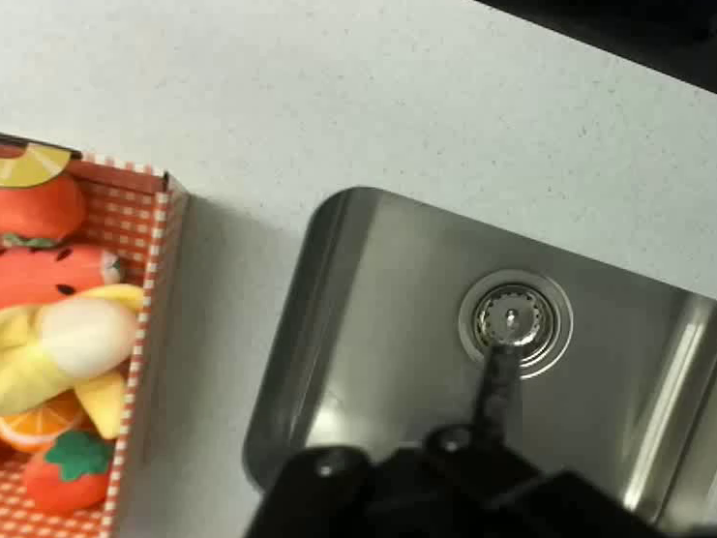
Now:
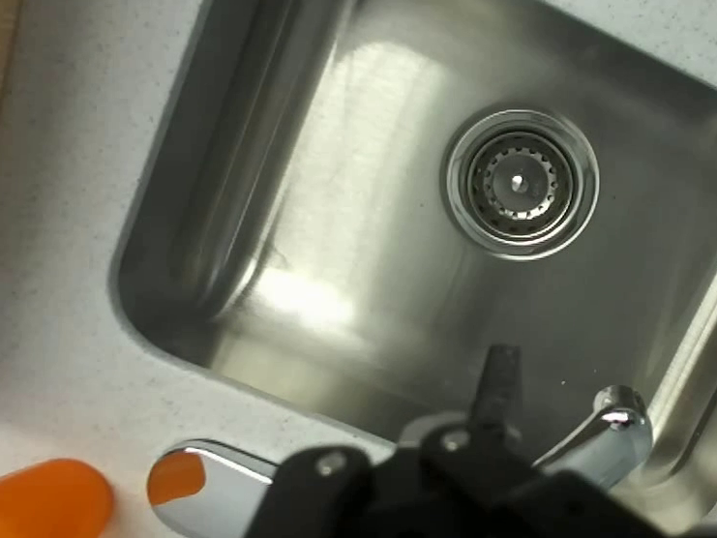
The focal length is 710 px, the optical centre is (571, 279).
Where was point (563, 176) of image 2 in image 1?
[545, 311]
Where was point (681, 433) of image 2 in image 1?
[656, 496]
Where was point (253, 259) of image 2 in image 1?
[321, 406]
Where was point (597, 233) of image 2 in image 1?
[574, 353]
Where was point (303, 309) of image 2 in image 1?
[359, 437]
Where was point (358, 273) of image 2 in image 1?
[398, 404]
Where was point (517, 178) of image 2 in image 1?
[510, 316]
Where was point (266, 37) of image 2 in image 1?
[320, 251]
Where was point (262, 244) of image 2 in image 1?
[325, 394]
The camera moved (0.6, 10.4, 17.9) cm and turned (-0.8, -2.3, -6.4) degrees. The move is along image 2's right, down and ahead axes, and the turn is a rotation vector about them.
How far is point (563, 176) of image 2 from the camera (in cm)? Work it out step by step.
Match in image 1: (545, 311)
Lens distortion: small
Corrected for the turn = (545, 311) rotated by (0.8, 2.3, 6.4) degrees = (571, 300)
Parallax in y = 300 − 176 = 124 px
Pixels from centre = 300 − 279 = 21 px
Depth = (focal length × move down − pixels from centre × move ahead) / parallax = (710 × 10.4 − 21 × 17.9) / 124 = (7384 − 375.9) / 124 = 7008.1 / 124 = 56.5 cm
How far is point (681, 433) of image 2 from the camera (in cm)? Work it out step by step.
Match in image 1: (656, 496)
Lens distortion: small
Corrected for the turn = (656, 496) rotated by (0.8, 2.3, 6.4) degrees = (660, 496)
Parallax in y = 496 − 433 = 63 px
Pixels from centre = 496 − 279 = 217 px
Depth = (focal length × move down − pixels from centre × move ahead) / parallax = (710 × 10.4 − 217 × 17.9) / 63 = (7384 − 3884.3) / 63 = 3499.7 / 63 = 55.6 cm
